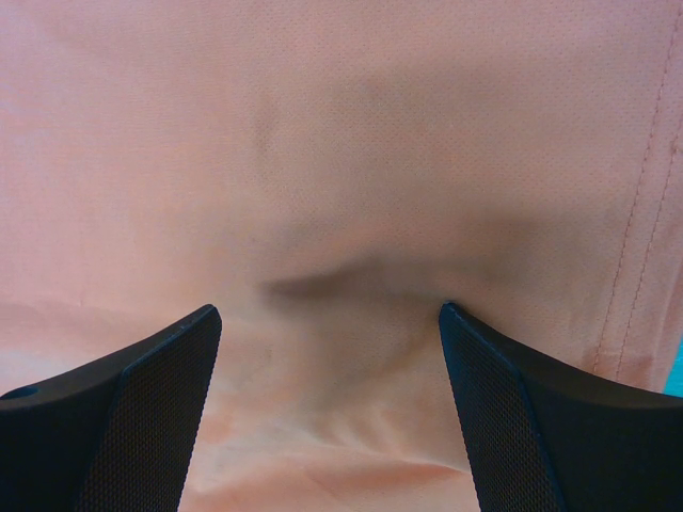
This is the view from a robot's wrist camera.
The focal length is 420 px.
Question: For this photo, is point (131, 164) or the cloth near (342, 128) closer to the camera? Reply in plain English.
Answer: Should be the cloth near (342, 128).

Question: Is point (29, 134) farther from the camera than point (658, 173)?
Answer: Yep.

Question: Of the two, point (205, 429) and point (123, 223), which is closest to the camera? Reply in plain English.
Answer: Point (123, 223) is closer.

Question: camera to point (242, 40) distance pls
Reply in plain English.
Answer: Depth: 14.0 centimeters.

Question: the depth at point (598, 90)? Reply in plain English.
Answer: It's roughly 11.4 centimeters from the lens.

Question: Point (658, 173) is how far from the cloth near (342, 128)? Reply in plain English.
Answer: About 9.4 centimeters apart.

